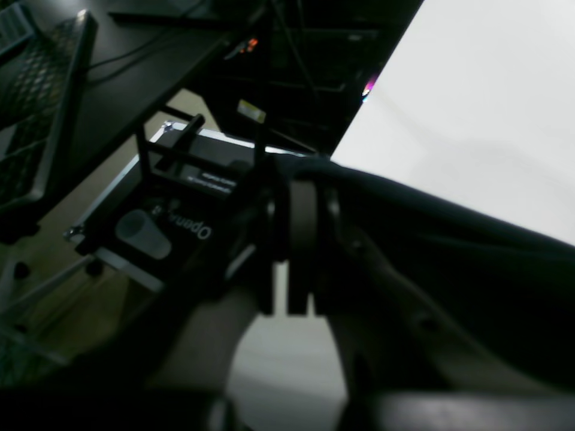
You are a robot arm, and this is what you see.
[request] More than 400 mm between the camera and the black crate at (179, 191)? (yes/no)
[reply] yes
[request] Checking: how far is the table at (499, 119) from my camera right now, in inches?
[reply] Somewhere near 12.9 in.
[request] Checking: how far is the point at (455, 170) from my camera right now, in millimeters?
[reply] The depth is 306 mm.
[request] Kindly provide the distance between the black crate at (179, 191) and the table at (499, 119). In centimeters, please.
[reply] About 87.1 cm, straight-line.
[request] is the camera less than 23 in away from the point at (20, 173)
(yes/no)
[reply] yes
